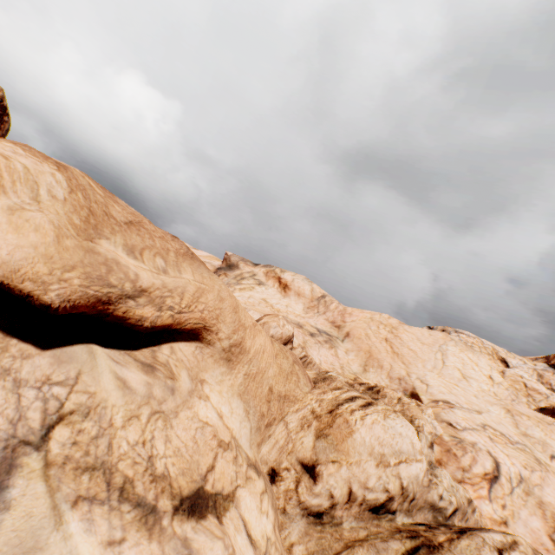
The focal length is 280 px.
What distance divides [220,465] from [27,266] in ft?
19.9

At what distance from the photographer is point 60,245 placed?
552 centimetres

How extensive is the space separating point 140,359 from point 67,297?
91.6 inches

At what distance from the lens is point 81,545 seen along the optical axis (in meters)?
3.75

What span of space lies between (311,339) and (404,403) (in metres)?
11.7

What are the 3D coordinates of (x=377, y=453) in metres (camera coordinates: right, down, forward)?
(3.09, 5.44, 8.55)

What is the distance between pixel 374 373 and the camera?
21.4 metres

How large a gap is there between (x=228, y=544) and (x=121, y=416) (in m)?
3.12

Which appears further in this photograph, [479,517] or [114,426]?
[479,517]

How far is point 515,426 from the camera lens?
1667 centimetres

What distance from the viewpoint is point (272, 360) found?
10.3 metres

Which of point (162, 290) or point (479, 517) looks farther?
point (479, 517)

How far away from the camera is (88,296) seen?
5652mm

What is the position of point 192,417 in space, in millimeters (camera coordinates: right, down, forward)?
(-2084, 3452, 6840)

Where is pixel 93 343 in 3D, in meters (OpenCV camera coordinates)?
(-4.39, 1.58, 6.61)

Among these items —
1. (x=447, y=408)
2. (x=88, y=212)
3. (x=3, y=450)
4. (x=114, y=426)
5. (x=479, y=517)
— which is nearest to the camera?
(x=3, y=450)

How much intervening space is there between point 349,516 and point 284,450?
251 cm

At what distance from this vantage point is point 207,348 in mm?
8531

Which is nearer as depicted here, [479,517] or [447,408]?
[479,517]

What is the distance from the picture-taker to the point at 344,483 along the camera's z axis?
8.13 metres

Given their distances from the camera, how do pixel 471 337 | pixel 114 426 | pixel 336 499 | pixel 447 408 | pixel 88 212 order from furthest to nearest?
pixel 471 337 → pixel 447 408 → pixel 336 499 → pixel 88 212 → pixel 114 426

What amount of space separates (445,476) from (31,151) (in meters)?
15.2

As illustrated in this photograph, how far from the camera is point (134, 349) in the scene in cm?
704
